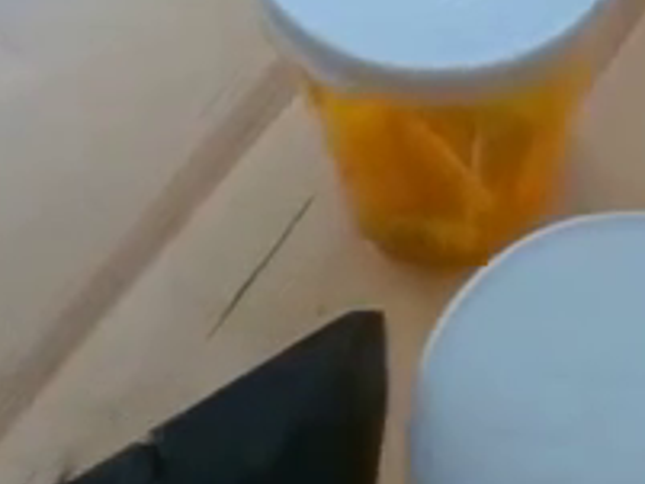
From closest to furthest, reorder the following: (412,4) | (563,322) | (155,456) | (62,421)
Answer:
(155,456) < (563,322) < (412,4) < (62,421)

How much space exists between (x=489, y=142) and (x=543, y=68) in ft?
0.065

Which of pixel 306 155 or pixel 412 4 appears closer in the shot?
pixel 412 4

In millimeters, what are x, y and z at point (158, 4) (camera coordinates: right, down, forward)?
(-30, -46, 208)

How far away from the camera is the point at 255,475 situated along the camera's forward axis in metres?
0.073

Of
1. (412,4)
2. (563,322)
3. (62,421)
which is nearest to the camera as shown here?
(563,322)

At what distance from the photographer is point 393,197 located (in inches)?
6.28

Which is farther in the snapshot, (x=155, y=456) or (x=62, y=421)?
(x=62, y=421)

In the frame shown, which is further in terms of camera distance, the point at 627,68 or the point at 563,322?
the point at 627,68

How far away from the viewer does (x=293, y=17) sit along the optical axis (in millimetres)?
122

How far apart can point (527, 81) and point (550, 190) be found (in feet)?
0.198

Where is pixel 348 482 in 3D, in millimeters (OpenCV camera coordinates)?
(3, 21, 93)

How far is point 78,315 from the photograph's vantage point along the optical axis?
7.32 inches

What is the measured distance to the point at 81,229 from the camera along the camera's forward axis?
0.192 metres

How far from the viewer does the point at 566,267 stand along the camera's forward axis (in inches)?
4.04

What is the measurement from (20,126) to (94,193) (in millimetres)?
20

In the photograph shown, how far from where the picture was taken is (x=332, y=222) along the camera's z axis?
18.5cm

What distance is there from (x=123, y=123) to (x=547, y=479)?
0.414 feet

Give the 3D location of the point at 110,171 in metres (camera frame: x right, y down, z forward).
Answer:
(-0.036, -0.013, 0.196)

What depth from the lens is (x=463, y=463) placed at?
0.097m

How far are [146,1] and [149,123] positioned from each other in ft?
0.088

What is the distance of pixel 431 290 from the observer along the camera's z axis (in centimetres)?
17.7

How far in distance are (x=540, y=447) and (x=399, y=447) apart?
0.075m
